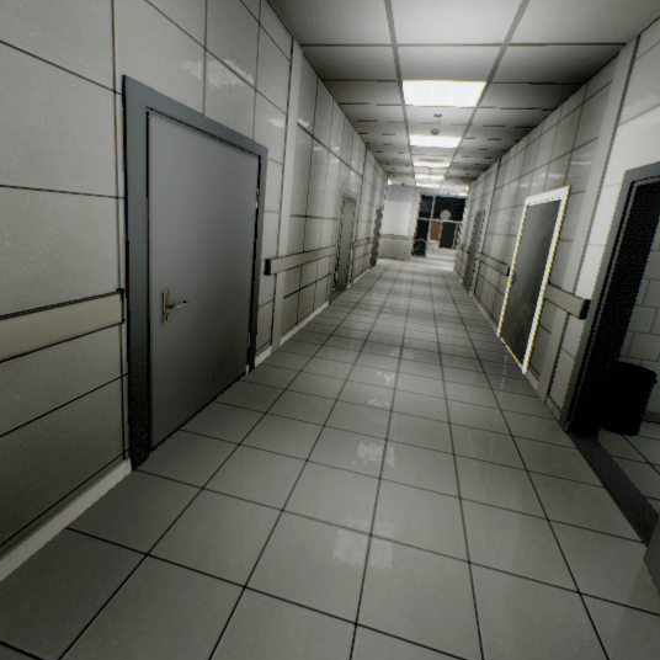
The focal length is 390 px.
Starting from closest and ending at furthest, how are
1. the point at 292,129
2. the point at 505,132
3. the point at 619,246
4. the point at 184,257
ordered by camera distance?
1. the point at 184,257
2. the point at 619,246
3. the point at 292,129
4. the point at 505,132

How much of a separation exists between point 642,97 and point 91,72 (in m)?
3.78

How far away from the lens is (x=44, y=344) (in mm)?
1630

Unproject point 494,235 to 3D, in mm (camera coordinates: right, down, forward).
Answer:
(3422, -1992, 8290)

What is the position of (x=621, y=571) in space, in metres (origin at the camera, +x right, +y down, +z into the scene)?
(1.49, 1.24, 2.15)

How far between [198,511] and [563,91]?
5.62 m

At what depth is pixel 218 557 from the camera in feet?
6.29

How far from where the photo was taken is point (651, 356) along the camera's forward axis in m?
3.84

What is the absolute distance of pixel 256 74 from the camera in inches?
125

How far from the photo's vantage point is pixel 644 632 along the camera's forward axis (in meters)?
1.84

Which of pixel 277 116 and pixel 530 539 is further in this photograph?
pixel 277 116

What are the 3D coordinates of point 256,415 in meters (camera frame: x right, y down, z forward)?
(-0.60, 0.69, 3.24)

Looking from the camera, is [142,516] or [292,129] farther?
[292,129]

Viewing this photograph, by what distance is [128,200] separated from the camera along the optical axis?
1.97 m

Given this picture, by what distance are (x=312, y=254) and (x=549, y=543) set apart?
4.31 m

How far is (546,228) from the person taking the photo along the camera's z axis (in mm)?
4893

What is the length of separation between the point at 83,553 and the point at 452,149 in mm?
9063

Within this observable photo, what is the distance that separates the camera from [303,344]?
5125mm

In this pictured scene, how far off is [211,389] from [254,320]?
914mm

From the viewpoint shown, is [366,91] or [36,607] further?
[366,91]

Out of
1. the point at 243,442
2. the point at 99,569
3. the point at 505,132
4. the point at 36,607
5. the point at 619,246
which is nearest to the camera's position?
the point at 36,607

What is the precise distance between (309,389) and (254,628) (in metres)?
2.29

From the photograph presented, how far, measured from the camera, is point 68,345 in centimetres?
181
